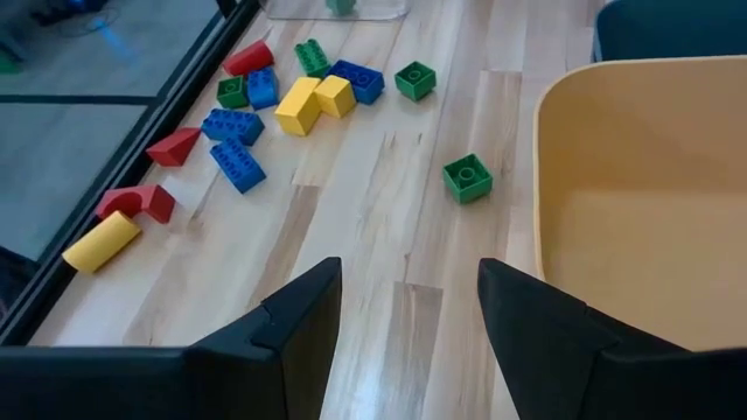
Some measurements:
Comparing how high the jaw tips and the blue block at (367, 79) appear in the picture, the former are lower.
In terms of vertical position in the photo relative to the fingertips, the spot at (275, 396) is further down.
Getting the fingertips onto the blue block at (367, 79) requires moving 22 millimetres to the left, 52 millimetres up and 345 millimetres forward.
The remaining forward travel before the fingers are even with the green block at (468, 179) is 213 millimetres.
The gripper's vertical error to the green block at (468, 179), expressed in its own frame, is 26 millimetres down.
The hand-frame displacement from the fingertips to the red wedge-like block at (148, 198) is 234 millimetres to the left, 56 millimetres down and 252 millimetres forward.
